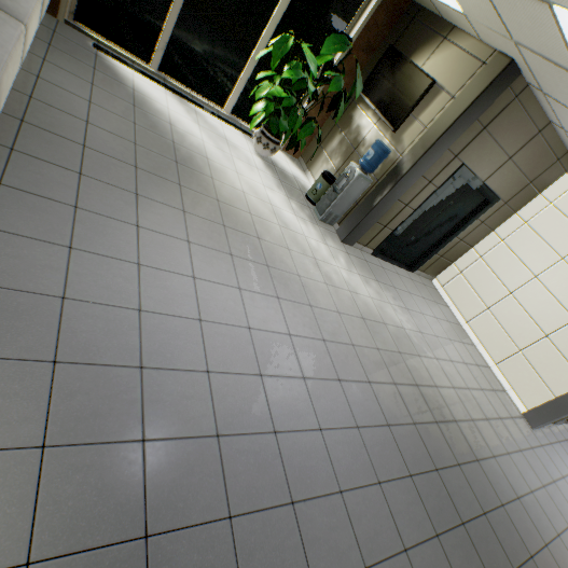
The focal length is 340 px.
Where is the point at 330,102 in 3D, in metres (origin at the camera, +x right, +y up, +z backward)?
(0.90, 3.46, -6.80)

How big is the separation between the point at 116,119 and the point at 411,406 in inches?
195

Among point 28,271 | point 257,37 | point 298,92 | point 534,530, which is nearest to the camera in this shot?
point 28,271

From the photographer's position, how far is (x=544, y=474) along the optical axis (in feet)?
16.2

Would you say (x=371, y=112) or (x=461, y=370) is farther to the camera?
(x=371, y=112)

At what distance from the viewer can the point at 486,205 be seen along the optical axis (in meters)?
6.43

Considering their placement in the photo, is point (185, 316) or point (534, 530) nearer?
point (185, 316)

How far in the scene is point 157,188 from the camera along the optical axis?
3.90m

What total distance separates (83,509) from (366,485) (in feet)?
7.01

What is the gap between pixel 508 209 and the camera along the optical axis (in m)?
6.72

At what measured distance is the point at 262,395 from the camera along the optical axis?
283cm

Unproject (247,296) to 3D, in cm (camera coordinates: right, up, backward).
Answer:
(-37, -14, -356)

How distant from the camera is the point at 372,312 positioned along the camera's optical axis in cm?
506

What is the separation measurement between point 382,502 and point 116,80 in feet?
19.9

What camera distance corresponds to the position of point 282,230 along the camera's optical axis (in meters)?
5.07

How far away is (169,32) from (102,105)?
7.42 feet

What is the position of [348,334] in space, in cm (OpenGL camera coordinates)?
(81, -64, -425)

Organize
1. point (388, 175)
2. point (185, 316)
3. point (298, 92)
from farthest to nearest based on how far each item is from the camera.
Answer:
point (298, 92) → point (388, 175) → point (185, 316)

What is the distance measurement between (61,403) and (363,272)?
4.78 meters

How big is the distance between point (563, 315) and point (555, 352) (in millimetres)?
672

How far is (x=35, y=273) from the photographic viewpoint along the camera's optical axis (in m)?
2.39

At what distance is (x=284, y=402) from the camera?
2.91 meters

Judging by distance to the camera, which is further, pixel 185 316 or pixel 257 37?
pixel 257 37
